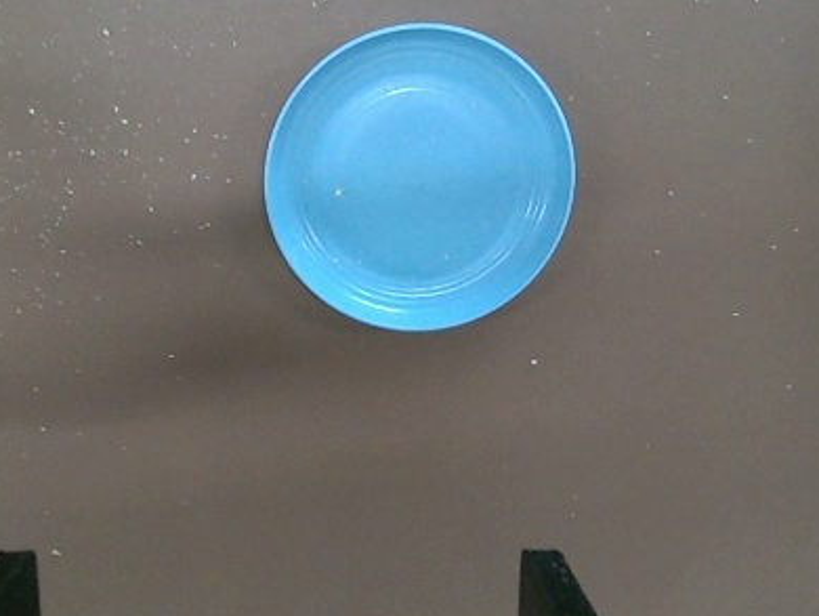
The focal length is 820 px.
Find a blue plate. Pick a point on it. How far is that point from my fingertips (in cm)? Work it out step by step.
Where the fingertips would meet: pixel (284, 567), depth ≈ 16.4 cm
Blue plate: pixel (423, 154), depth ≈ 53.1 cm
Ahead = object depth - fingertip depth = 53.1 - 16.4 = 36.7 cm
Right of the fingertips ≈ 6.8 cm
Down from the fingertips ≈ -13.0 cm
Distance = √(ahead² + right² + down²) = √(36.7² + 6.8² + (-13.0)²) = 39.5 cm
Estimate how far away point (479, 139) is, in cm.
52.8
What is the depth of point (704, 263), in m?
0.562
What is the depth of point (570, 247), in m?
0.557
